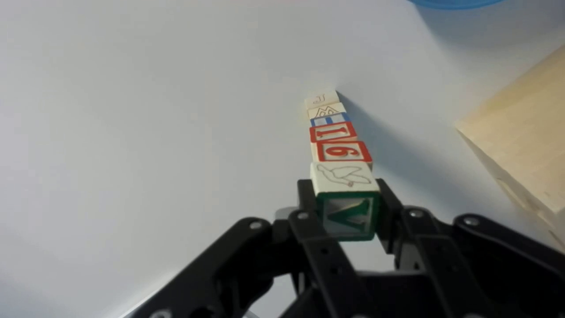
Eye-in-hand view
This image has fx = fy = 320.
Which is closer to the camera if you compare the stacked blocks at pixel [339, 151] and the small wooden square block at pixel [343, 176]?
The small wooden square block

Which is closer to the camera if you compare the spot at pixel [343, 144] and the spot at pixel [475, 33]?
The spot at pixel [343, 144]

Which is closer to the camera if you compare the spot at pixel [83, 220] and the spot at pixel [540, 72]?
The spot at pixel [540, 72]

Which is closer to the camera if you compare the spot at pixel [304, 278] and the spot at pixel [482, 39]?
The spot at pixel [304, 278]

